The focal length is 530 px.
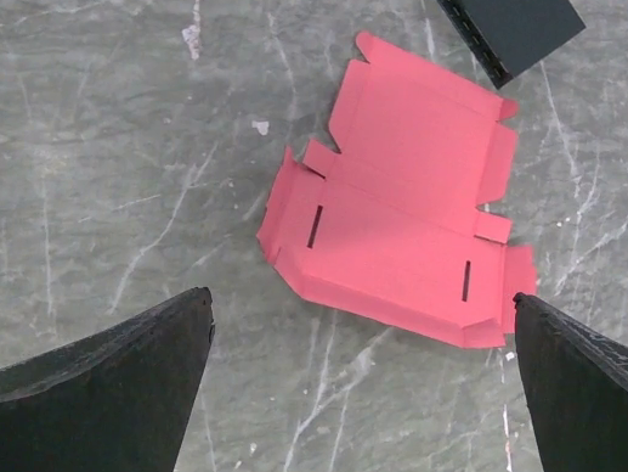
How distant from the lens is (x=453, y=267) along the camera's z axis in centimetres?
39.2

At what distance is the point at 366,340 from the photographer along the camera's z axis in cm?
38.0

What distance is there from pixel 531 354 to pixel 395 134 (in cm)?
30.0

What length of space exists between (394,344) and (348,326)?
0.124 feet

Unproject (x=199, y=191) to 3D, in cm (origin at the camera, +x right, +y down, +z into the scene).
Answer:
(-7.7, -3.0, 37.4)

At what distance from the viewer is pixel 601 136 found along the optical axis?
1.484ft

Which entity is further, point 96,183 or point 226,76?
point 226,76

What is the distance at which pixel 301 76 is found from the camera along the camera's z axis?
40.2 cm

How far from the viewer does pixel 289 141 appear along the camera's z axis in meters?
0.392

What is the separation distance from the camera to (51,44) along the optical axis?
14.58 inches

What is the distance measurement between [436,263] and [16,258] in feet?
0.910

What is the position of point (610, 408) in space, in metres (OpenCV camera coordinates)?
(0.049, 0.029, 0.081)

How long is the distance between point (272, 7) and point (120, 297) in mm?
237

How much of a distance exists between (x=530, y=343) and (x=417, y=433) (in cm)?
27.7

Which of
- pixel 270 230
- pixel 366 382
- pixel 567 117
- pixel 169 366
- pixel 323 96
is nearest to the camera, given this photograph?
pixel 169 366

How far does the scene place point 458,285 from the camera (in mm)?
386

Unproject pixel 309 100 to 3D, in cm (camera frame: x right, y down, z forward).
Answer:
(-0.2, -10.2, 40.0)

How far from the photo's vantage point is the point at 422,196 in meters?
0.404

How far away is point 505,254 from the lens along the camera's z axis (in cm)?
40.1

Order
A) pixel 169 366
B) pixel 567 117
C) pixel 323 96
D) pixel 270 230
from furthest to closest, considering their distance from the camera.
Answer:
pixel 567 117 > pixel 323 96 > pixel 270 230 > pixel 169 366

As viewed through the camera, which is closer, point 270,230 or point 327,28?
point 270,230

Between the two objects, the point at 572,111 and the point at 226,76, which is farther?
the point at 572,111

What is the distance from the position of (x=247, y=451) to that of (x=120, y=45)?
0.944 ft
